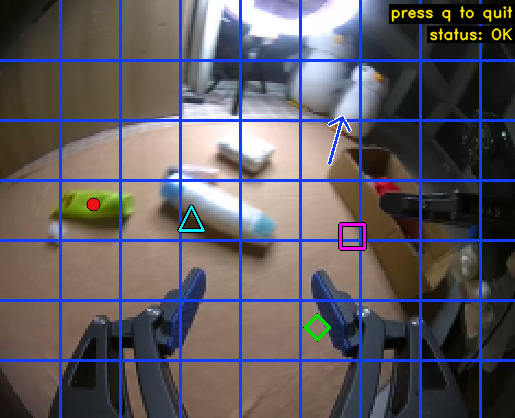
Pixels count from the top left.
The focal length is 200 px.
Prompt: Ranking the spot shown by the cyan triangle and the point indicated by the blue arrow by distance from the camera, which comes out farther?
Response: point indicated by the blue arrow

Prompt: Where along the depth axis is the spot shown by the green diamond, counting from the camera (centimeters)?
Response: 19.1

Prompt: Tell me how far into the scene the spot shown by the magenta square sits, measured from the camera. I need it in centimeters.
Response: 27.2

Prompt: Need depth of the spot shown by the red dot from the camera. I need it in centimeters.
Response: 19.2

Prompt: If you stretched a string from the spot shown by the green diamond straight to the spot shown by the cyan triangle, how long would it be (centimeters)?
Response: 19.6

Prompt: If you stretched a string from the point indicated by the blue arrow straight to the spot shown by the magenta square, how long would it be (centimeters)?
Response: 31.2

